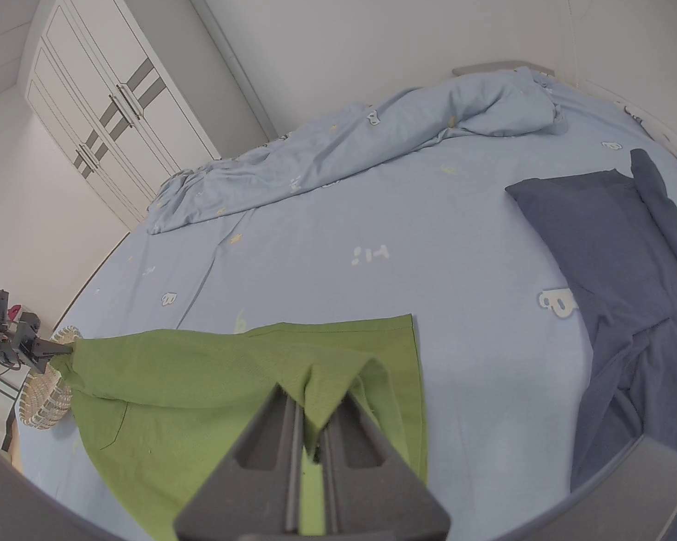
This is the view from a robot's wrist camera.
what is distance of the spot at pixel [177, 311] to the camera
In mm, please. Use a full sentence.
The camera depth at the spot at pixel [177, 311] is 371 mm.
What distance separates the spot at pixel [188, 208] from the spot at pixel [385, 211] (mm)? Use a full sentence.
The segment joining the spot at pixel [188, 208] and the spot at pixel [385, 211] has a length of 637 mm.
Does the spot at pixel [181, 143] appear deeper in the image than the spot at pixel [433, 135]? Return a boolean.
True
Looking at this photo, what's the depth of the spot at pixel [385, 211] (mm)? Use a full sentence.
The spot at pixel [385, 211] is at a depth of 367 mm.
